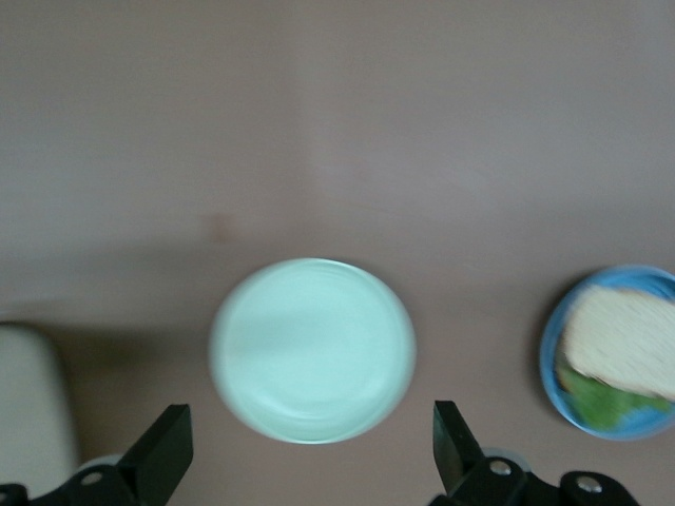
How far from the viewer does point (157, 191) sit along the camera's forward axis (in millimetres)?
408

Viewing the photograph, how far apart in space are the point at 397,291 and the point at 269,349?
149 millimetres

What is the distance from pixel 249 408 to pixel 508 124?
0.41m

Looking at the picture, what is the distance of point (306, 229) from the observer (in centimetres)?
42.6

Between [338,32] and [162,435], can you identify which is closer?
[162,435]

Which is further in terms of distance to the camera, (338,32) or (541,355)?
(541,355)

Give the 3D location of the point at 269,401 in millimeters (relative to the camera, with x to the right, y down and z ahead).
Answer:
(-76, 153, 436)

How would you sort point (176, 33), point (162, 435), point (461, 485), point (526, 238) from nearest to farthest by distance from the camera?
point (461, 485), point (162, 435), point (176, 33), point (526, 238)

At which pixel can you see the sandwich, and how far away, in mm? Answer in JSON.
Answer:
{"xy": [623, 342], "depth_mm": 454}

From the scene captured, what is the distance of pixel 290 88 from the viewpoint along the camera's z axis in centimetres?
40.7

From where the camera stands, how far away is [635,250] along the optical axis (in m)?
0.46

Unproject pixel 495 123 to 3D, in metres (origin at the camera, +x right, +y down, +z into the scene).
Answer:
(0.163, -0.142, 0.430)

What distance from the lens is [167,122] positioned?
15.76 inches

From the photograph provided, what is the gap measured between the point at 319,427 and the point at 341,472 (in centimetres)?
7.2

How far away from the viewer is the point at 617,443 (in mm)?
493

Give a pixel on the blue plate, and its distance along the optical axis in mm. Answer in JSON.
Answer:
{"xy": [548, 365], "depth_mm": 454}

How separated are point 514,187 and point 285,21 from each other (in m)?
0.29

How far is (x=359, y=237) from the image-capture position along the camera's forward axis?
43.2 centimetres

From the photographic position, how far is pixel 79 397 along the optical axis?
0.43m
